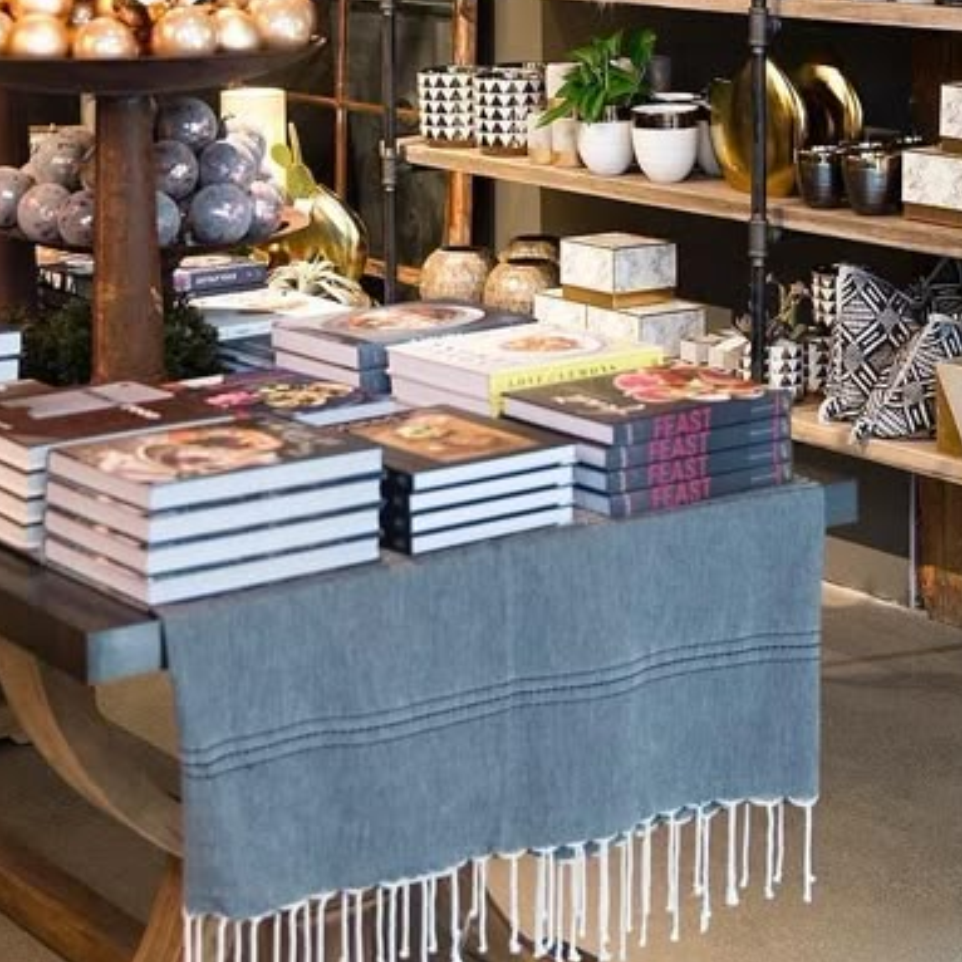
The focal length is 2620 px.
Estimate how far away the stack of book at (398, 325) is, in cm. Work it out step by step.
Edge pixels: (269, 347), (522, 318)
True span ≈ 29.1 cm
Span in the image = √((522 - 269)² + (347 - 318)²) = 255 px
Depth = focal length × true span / span in the image = 2620 × 29.1 / 255 = 299.0 cm
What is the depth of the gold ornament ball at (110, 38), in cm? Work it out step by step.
Edge pixels: (70, 38), (139, 38)
True span ≈ 7.3 cm
Span in the image = 139 - 70 = 69 px
Depth = focal length × true span / span in the image = 2620 × 7.3 / 69 = 277.2 cm
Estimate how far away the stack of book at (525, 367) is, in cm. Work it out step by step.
Edge pixels: (391, 391), (664, 353)
True span ≈ 30.0 cm
Span in the image = √((664 - 391)² + (391 - 353)²) = 276 px
Depth = focal length × true span / span in the image = 2620 × 30.0 / 276 = 284.8 cm
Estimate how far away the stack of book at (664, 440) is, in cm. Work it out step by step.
Edge pixels: (503, 404), (791, 470)
True span ≈ 30.3 cm
Span in the image = √((791 - 503)² + (470 - 404)²) = 295 px
Depth = focal length × true span / span in the image = 2620 × 30.3 / 295 = 269.1 cm
